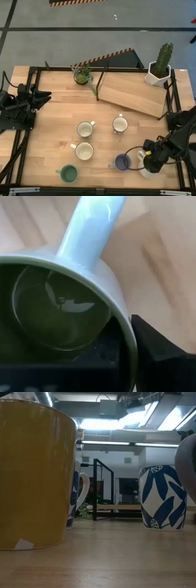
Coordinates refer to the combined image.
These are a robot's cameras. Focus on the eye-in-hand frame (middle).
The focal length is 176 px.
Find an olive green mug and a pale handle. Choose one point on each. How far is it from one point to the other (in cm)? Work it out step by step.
Olive green mug: at (40, 311), depth: about 13.6 cm
Pale handle: at (92, 223), depth: about 9.0 cm
Offset in the image plane: about 6.6 cm
Depth offset = 13.6 - 9.0 = 4.6 cm
Straight-line distance = sqrt(offset in the image plane^2 + depth offset^2) = sqrt(6.6^2 + 4.6^2) = 8.0 cm
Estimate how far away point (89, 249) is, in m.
0.093
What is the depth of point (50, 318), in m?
0.137
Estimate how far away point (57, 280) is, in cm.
12.9
